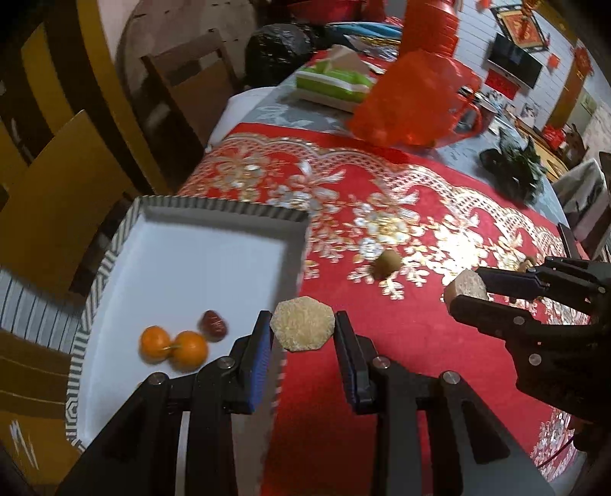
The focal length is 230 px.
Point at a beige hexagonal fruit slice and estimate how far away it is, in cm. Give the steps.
Pixel: (301, 332)
Opposite edges: (271, 327), (334, 320)
Size in pixels = √((334 − 271)² + (327 − 320)²) = 63 px
Physical size ≈ 3.1 cm
Depth = focal length × physical size / size in pixels = 230 × 3.1 / 63 = 11.3 cm
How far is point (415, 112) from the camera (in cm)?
26.5
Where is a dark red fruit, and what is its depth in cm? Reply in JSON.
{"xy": [214, 324], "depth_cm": 19.1}
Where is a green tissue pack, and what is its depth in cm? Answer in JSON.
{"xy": [336, 82], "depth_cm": 35.3}
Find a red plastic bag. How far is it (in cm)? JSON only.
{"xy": [416, 99], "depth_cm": 25.4}
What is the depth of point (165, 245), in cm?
24.6
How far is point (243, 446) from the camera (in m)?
0.151
